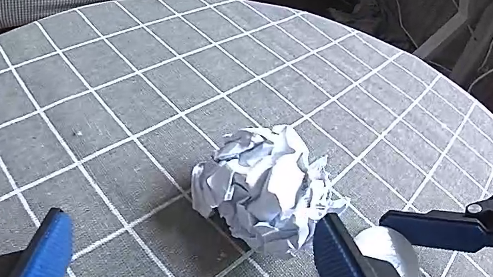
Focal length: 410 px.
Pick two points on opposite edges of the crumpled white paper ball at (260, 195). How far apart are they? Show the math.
Actual span ≈ 4.9 cm
Edges: (225, 228), (308, 150)
Apparent span = √((308 − 225)² + (228 − 150)²) = 114 px
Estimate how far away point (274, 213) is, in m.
0.16
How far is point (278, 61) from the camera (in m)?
0.28
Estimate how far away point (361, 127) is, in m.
0.24
